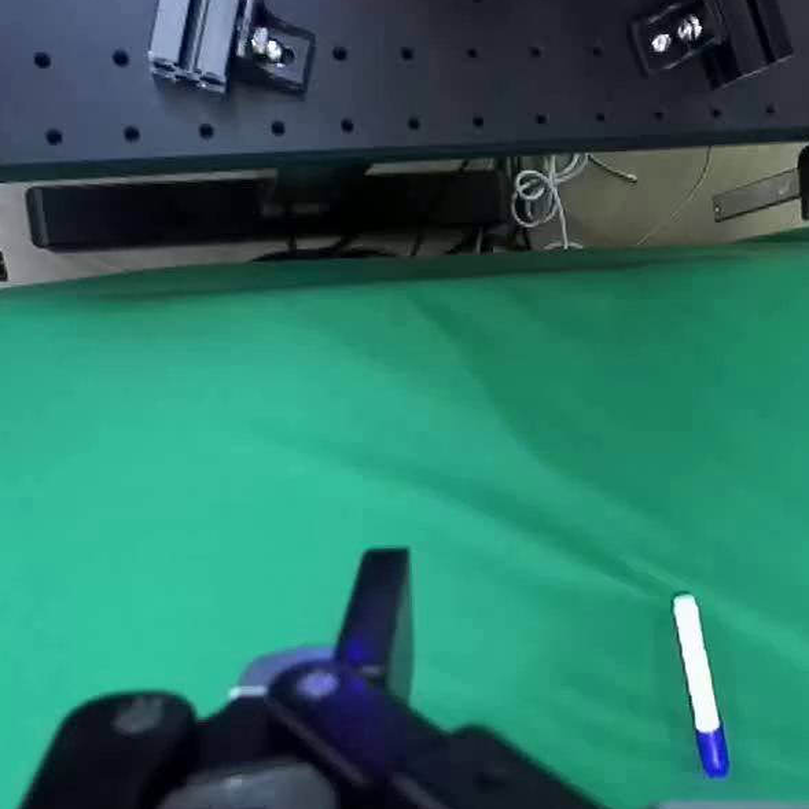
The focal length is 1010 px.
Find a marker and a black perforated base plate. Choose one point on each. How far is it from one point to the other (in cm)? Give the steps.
Marker: pixel (705, 713), depth ≈ 69.0 cm
Black perforated base plate: pixel (473, 57), depth ≈ 52.6 cm
Difference across the image ≈ 41.3 cm
Depth difference = 69.0 - 52.6 = 16.4 cm
Straight-line distance = √(difference across the image² + depth difference²) = √(41.3² + 16.4²) = 44.4 cm
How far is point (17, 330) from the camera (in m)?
0.556
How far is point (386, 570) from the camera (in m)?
0.147
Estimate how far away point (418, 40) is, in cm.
51.7
